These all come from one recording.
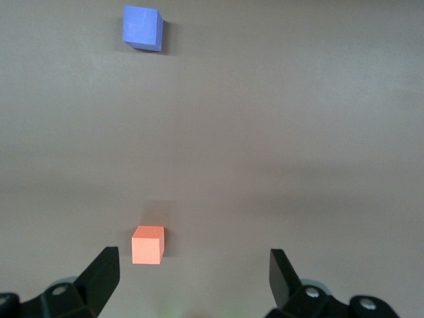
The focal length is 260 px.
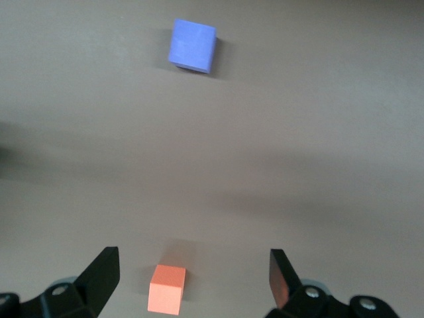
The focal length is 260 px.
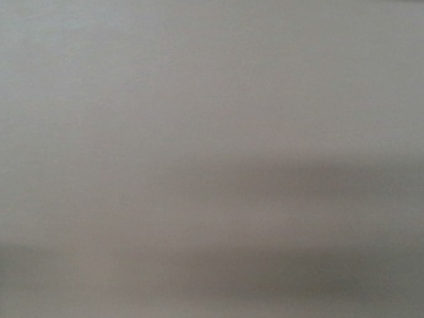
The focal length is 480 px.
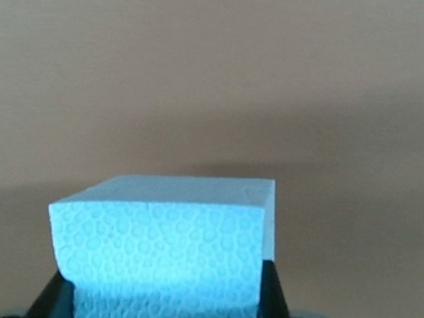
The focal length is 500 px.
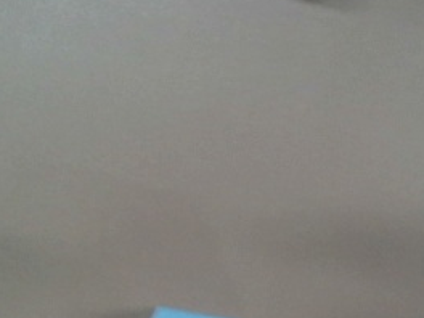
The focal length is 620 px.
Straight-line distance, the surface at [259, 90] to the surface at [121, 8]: 9.1 cm.
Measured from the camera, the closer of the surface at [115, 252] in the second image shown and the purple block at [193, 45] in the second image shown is the surface at [115, 252] in the second image shown.
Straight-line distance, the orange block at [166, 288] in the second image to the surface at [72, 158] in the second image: 30.3 cm.
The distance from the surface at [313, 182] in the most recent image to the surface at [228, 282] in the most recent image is 8.2 cm.
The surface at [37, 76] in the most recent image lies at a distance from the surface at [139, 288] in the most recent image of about 14.1 cm.
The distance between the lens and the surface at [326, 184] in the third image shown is 36.4 cm.
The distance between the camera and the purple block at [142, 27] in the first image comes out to 45.6 cm.
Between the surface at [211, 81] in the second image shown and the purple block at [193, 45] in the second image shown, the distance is 8.0 cm.
